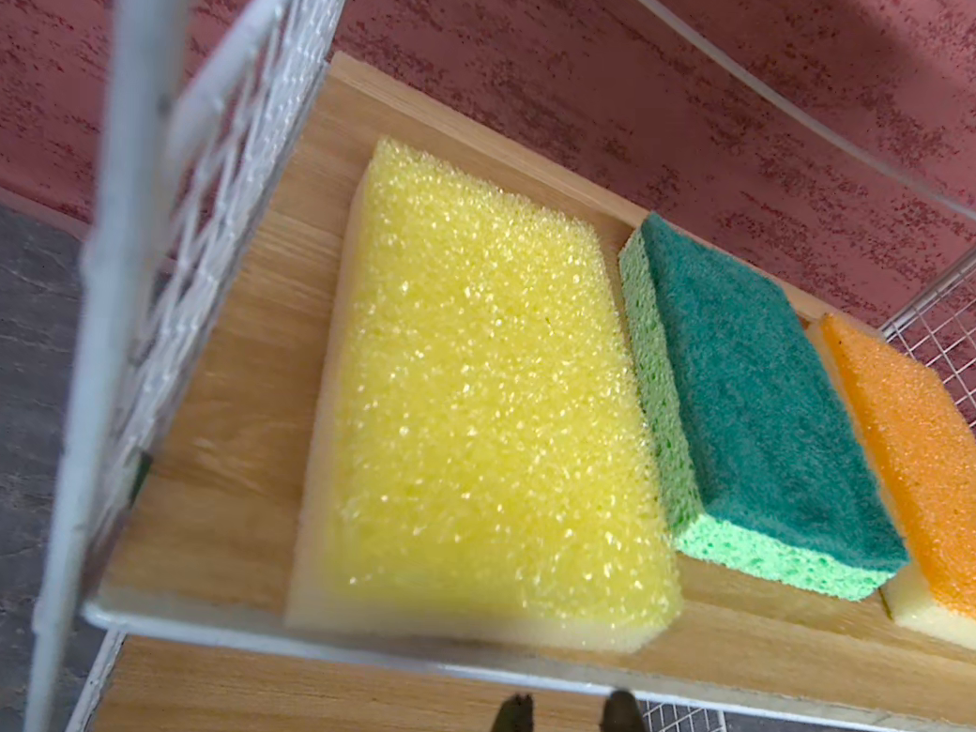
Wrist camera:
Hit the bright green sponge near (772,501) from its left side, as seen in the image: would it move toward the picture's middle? no
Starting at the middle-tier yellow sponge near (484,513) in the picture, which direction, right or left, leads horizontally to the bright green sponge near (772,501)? right
